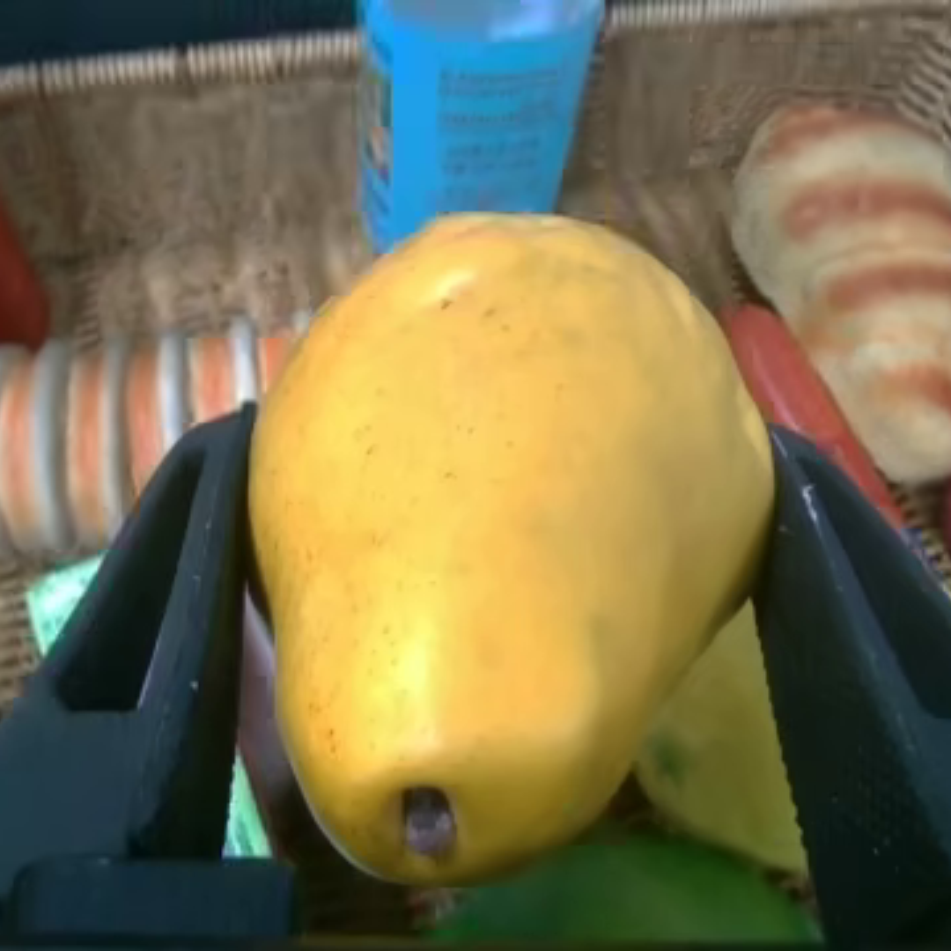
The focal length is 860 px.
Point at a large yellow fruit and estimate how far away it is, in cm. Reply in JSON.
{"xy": [500, 529], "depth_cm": 8.5}
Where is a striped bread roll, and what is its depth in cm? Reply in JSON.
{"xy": [870, 252], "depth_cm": 23.5}
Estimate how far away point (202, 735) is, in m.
0.09
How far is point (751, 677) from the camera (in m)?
0.16
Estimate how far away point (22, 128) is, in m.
0.25
